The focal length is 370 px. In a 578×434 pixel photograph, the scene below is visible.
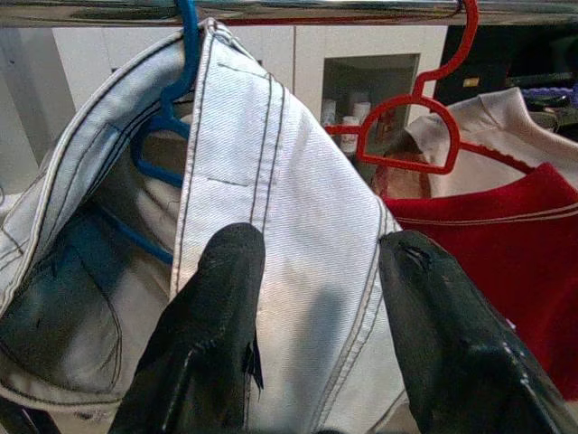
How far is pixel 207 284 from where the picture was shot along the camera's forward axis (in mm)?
72

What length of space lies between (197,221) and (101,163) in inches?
2.26

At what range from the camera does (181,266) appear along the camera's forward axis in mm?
128

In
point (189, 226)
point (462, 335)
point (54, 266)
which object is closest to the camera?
point (462, 335)

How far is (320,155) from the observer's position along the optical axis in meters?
0.140

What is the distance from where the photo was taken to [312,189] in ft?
0.458

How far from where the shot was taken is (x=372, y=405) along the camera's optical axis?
16.8 centimetres

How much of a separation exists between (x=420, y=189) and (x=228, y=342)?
0.412 m

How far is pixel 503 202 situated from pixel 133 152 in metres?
0.260

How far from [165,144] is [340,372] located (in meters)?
0.129

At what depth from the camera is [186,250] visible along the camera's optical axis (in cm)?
12.8

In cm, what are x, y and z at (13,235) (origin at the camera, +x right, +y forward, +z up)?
(-11.2, 14.7, -0.8)

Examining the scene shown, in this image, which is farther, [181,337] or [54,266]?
[54,266]

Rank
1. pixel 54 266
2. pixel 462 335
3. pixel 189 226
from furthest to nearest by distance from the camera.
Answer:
pixel 54 266, pixel 189 226, pixel 462 335

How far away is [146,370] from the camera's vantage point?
6.0 cm

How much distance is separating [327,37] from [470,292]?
67.9 cm

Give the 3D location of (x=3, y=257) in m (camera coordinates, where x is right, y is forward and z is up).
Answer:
(-0.113, 0.143, -0.016)

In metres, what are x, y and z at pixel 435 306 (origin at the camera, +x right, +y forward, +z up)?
(0.027, 0.068, -0.017)

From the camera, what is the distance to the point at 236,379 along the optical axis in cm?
6.9

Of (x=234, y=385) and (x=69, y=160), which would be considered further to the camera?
(x=69, y=160)

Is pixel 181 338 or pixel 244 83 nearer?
pixel 181 338

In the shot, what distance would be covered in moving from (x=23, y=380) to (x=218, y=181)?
142 millimetres

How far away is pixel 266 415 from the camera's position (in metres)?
0.147
